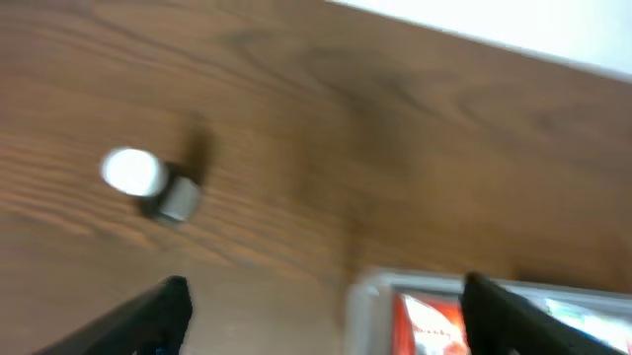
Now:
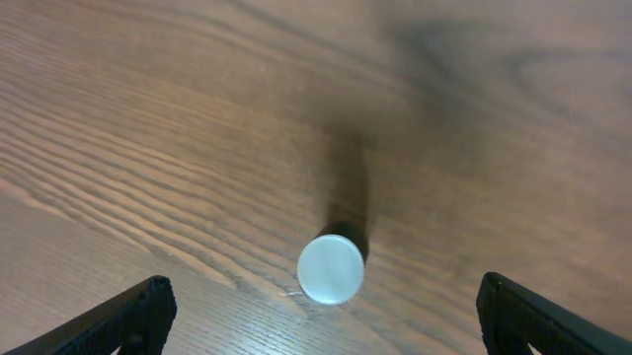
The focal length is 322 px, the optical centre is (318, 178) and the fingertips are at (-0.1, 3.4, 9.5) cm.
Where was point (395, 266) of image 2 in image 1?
[223, 202]
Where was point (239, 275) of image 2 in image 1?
[98, 225]
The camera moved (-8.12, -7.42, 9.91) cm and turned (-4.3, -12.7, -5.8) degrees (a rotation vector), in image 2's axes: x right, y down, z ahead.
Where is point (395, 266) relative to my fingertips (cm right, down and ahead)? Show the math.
In image 1: (223, 202)
Lens distortion: small
Corrected for the turn = (223, 202) rotated by (4.3, 12.7, 5.8) degrees = (296, 171)
Parallax in x = 296 - 395 = -99 px
Pixels from centre = 296 - 318 = -22 px
Depth = (focal length · move right - pixels from centre · move ahead) / parallax = (322 · (-8.12) - (-22) · 9.91) / (-99) = (-2614.64 - (-218.02)) / (-99) = -2396.62 / (-99) = 24.2 cm
Right of the camera = (x - centre x) · depth / focal length = (395 - 318) · 24.2 / 322 = 5.8 cm
Down from the camera = (y - centre y) · depth / focal length = (266 - 178) · 24.2 / 322 = 6.6 cm
Offset = (right, down, depth) - fingertips = (5.8, 6.6, 24.2) - (-0.1, 3.4, 9.5) = (5.9, 3.2, 14.7) cm
Is that point where the fingertips would close? no
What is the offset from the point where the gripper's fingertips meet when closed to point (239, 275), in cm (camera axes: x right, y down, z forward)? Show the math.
In image 1: (98, 225)
Lens distortion: small
Corrected for the turn = (98, 225) rotated by (4.3, 12.7, 5.8) degrees = (189, 180)
Parallax in y = 180 - 275 = -95 px
Pixels from centre = 180 - 178 = 2 px
Depth = (focal length · move down - pixels from centre · move ahead) / parallax = (322 · (-7.42) - 2 · 9.91) / (-95) = (-2389.24 - 19.82) / (-95) = -2409.06 / (-95) = 25.4 cm
Right of the camera = (x - centre x) · depth / focal length = (239 - 318) · 25.4 / 322 = -6.2 cm
Down from the camera = (y - centre y) · depth / focal length = (275 - 178) · 25.4 / 322 = 7.7 cm
Offset = (right, down, depth) - fingertips = (-6.2, 7.7, 25.4) - (-0.1, 3.4, 9.5) = (-6.1, 4.3, 15.9) cm
Is that point where the fingertips would close? no
